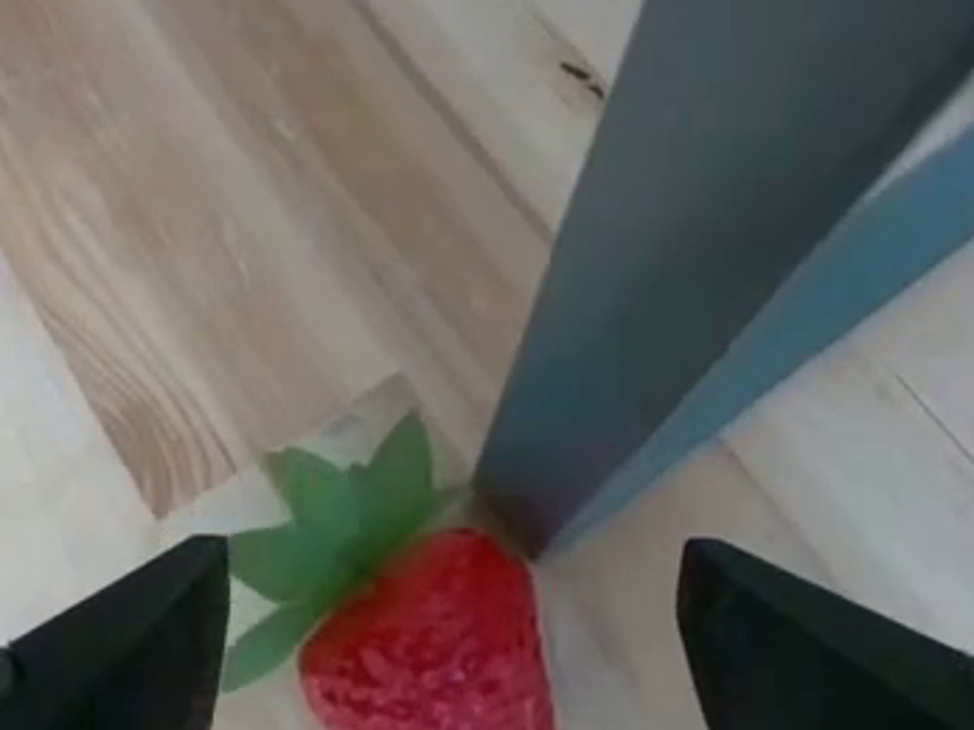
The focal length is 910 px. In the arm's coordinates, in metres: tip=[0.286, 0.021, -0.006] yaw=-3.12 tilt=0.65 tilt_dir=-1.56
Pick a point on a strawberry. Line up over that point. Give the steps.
Strawberry: at (428, 664)
Going straight down, the gripper lands at: (456, 574)
Offset right in the image ≈ -0.003 m
Offset up in the image ≈ -0.011 m
Image right, in the arm's axes = (cos(yaw), sin(yaw)) = (cos(-3.12), sin(-3.12)) = (-1.000, -0.022)
Image up, in the arm's axes = (-sin(yaw), cos(yaw)) = (0.022, -1.000)
Move = offset right × image right + offset up × image up = -0.003 × (-1.000, -0.022) + (-0.011) × (0.022, -1.000) = (0.003, 0.011) m
Goal = tip + move = (0.286, 0.021) + (0.003, 0.011) = (0.289, 0.032) m
Length of the move = √(0.003² + 0.011²) = 0.011 m
Lined up before moving (within 0.02 m)? 0.011 < 0.02, so yes
